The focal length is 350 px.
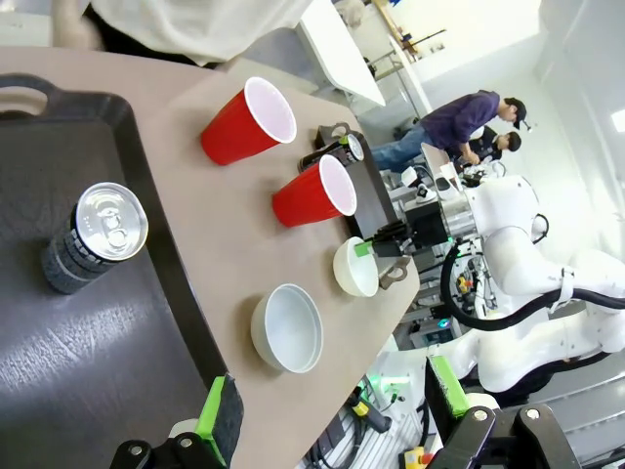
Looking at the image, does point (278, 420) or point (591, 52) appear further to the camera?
point (591, 52)

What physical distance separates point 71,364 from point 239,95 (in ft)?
1.097

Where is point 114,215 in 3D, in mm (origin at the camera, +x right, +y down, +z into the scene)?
(-127, -24, 192)

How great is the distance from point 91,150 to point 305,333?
37.7cm

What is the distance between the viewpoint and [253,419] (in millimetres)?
397

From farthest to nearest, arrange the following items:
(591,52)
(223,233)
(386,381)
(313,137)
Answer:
(591,52), (386,381), (313,137), (223,233)

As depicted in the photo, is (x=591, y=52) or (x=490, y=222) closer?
(x=490, y=222)

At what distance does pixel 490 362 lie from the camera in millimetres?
863

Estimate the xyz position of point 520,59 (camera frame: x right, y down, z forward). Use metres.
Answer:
(2.874, -2.789, 3.931)

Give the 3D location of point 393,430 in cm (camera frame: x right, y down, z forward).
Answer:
(22.5, 54.1, 97.2)

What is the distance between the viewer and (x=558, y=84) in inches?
149.32

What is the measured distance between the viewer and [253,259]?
0.476m

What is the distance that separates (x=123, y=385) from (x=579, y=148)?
5.583 metres

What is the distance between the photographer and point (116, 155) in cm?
31.3

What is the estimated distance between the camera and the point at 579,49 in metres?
2.917

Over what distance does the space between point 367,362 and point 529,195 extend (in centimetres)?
44.9

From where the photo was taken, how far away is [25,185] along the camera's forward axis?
0.726 ft

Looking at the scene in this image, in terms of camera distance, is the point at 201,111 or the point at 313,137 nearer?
the point at 201,111

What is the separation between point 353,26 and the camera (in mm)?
4305

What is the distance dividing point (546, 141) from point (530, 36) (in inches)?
60.30

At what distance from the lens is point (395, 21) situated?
13.999 ft

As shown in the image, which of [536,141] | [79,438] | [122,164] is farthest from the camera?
[536,141]

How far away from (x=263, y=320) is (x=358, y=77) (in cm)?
138.7
